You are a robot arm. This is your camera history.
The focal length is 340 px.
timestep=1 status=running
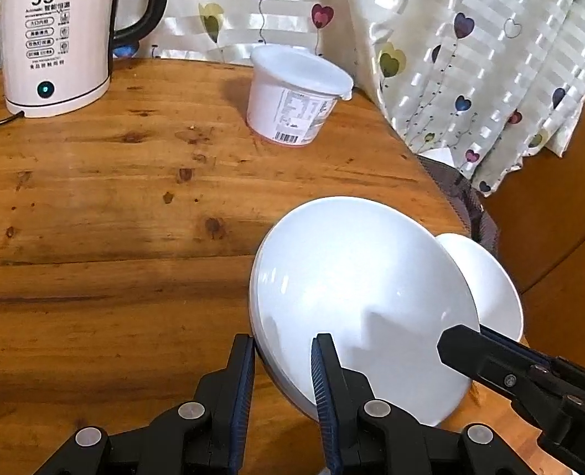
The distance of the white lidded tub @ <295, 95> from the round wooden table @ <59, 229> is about 0.253 m.
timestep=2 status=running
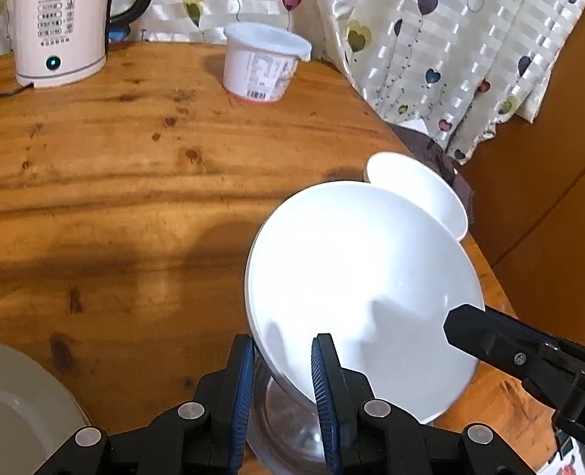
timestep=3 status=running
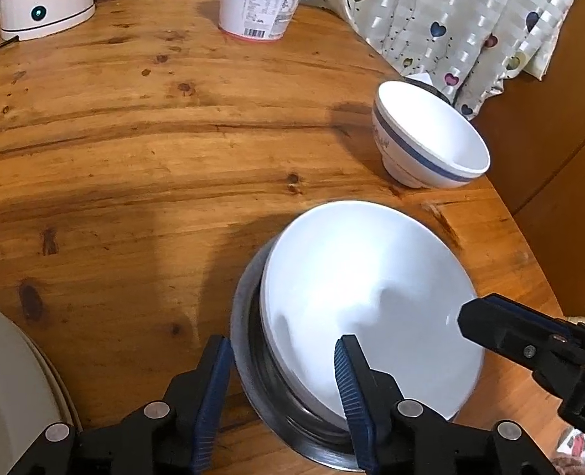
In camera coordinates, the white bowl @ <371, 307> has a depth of 0.173 m.
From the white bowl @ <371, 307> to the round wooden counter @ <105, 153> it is 0.205 m.
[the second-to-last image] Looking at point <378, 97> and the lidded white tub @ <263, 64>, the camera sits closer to the lidded white tub @ <263, 64>.
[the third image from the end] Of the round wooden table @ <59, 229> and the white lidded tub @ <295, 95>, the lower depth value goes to the round wooden table.
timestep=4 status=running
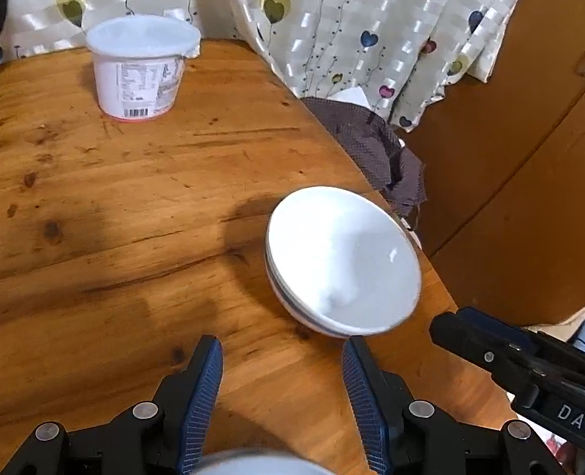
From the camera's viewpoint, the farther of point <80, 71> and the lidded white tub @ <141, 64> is point <80, 71>.
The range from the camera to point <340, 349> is 0.243 m.
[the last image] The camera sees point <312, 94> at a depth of 0.838 m.
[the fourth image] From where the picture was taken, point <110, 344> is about 0.187 m away.
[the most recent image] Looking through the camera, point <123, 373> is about 0.180 m away.
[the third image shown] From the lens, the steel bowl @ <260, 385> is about 0.121 m away.
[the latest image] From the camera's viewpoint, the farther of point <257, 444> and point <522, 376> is point <257, 444>.
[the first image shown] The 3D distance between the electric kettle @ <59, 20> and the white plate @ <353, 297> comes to 0.364 m.
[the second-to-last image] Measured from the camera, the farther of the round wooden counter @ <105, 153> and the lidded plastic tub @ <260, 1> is the lidded plastic tub.
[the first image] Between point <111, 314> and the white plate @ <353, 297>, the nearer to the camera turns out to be the white plate @ <353, 297>.
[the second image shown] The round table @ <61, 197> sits 0.243 m from the camera.
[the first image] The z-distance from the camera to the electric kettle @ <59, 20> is 0.226 m.
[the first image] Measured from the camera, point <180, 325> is 0.211 m away.
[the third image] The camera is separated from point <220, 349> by 0.103 m.
